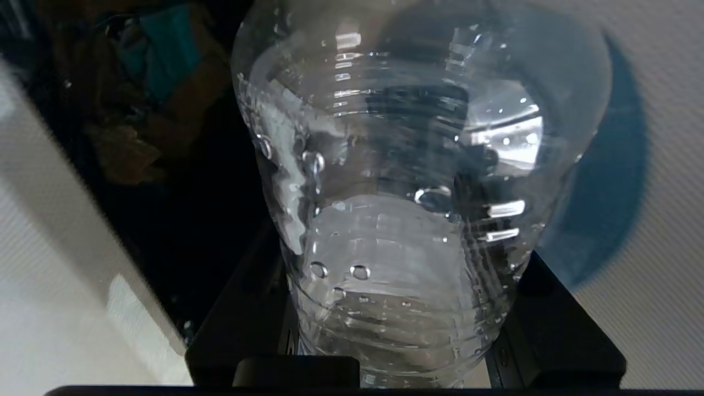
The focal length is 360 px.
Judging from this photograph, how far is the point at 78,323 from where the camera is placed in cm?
15.4

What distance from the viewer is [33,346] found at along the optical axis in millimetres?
168

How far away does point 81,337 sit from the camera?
160 mm
